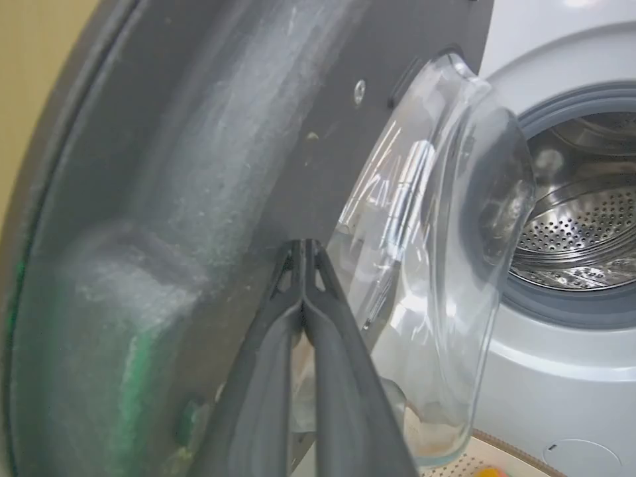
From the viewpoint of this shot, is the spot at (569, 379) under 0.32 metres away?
No.
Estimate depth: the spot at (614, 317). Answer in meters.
0.455
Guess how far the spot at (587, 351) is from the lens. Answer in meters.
0.489
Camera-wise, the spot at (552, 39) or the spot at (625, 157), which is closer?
spot at (552, 39)
